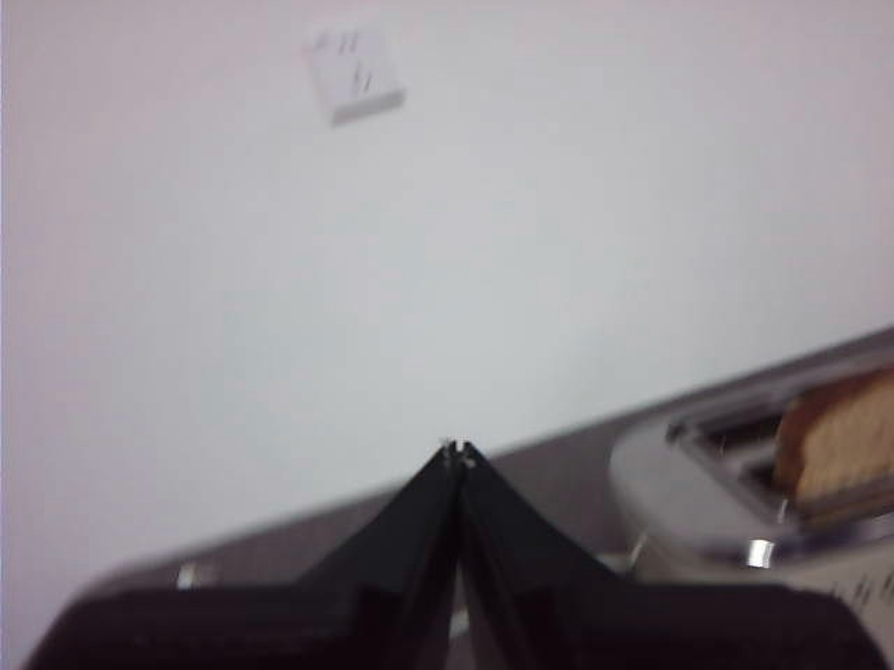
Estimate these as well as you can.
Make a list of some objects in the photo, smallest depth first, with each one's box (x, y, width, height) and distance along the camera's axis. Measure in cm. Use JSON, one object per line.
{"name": "bread slice", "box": [774, 370, 120, 132], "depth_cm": 29.8}
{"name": "silver toaster", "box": [609, 349, 285, 318], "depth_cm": 33.7}
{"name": "white wall switch", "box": [307, 27, 98, 97], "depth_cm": 70.8}

